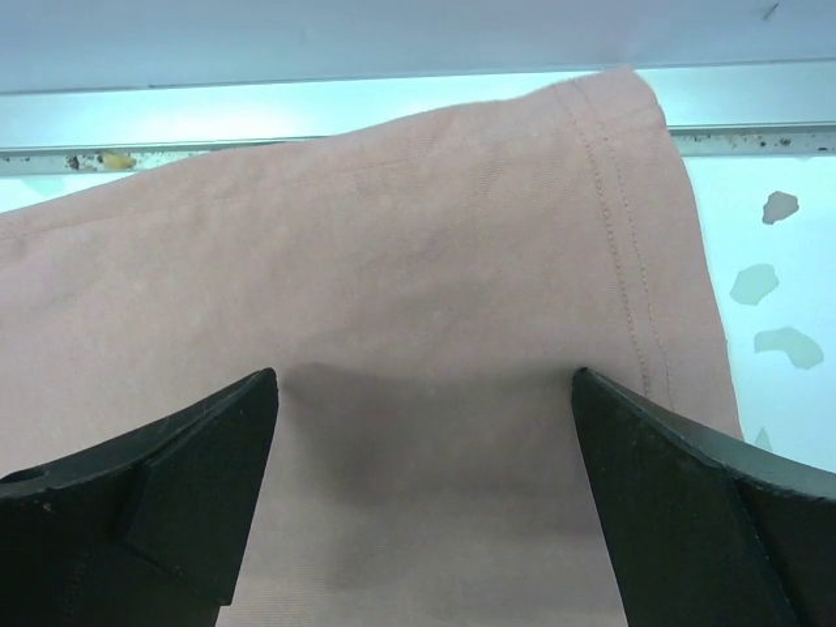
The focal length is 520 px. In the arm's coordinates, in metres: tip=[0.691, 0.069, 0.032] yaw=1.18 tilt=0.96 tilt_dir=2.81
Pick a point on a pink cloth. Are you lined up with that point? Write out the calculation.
Pink cloth: at (425, 268)
Going straight down, the gripper lands at: (425, 382)
Error right in the image ≈ 0.000 m
Error up in the image ≈ 0.035 m
Image right, in the arm's axes = (cos(yaw), sin(yaw)) = (cos(1.18), sin(1.18)) = (0.381, 0.925)
Image up, in the arm's axes = (-sin(yaw), cos(yaw)) = (-0.925, 0.381)
Move = error right * image right + error up * image up = 0.000 * (0.381, 0.925) + 0.035 * (-0.925, 0.381) = (-0.032, 0.013) m
Goal = tip + move = (0.691, 0.069) + (-0.032, 0.013) = (0.659, 0.082) m
Length of the move = sqrt((-0.032)^2 + 0.013^2) = 0.035 m
Lined up (within 0.02 m)? 0.035 >= 0.02, so no
